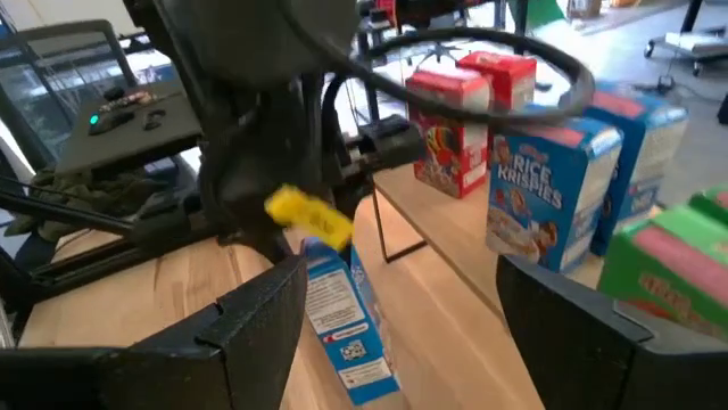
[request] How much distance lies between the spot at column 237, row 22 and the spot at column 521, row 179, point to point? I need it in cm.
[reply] That's roughly 22.1 cm.
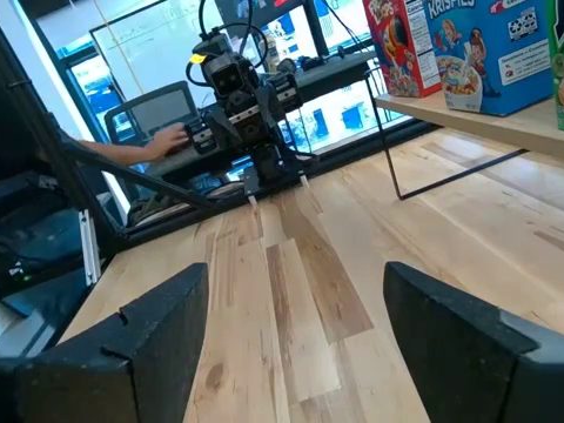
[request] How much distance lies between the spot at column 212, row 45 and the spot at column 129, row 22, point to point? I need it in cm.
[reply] That's roughly 317.9 cm.
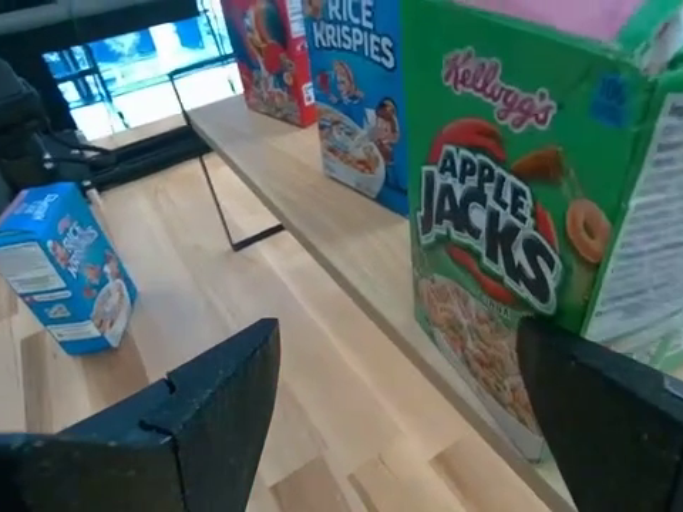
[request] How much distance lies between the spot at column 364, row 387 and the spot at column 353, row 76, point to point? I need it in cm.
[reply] That's roughly 21.7 cm.
